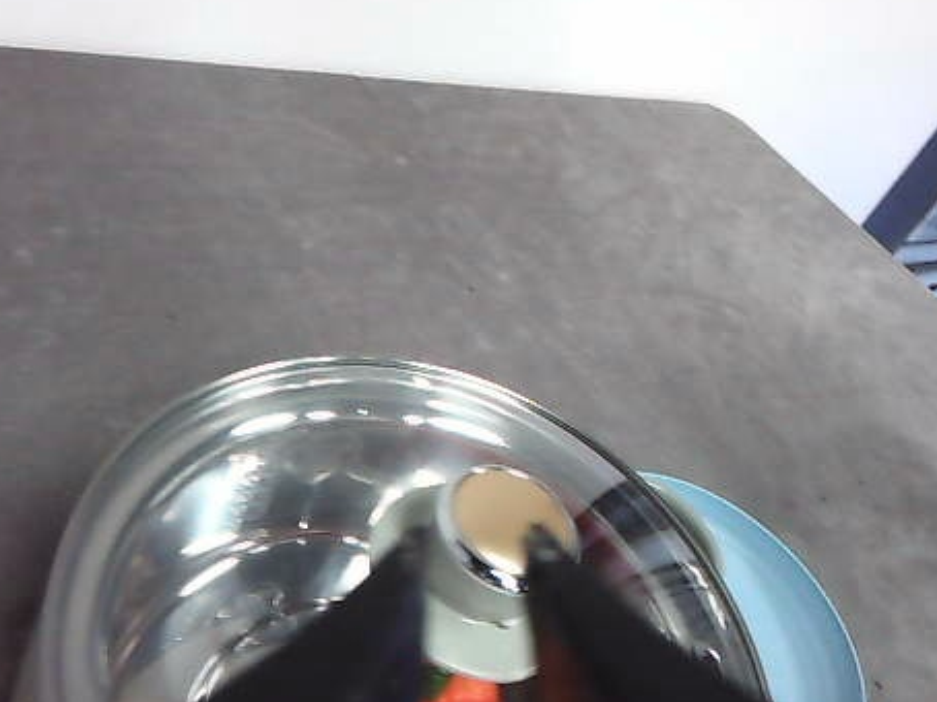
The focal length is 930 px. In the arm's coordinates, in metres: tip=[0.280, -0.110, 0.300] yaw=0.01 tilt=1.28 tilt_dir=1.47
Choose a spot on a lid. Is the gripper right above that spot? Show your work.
Lid: pixel (240, 515)
Spot straight below the gripper: below the image
Offset right in the image ≈ -0.030 m
Offset up in the image ≈ 0.158 m
Image right, in the arm's axes = (cos(yaw), sin(yaw)) = (cos(0.01), sin(0.01)) = (1.000, 0.010)
Image up, in the arm's axes = (-sin(yaw), cos(yaw)) = (-0.010, 1.000)
Move = offset right * image right + offset up * image up = -0.030 * (1.000, 0.010) + 0.158 * (-0.010, 1.000) = (-0.032, 0.158) m
New position = tip + move = (0.280, -0.110) + (-0.032, 0.158) = (0.248, 0.048) m
Length of the move = sqrt((-0.032)^2 + 0.158^2) = 0.161 m
Lined up (within 0.02 m)? 0.161 >= 0.02, so no
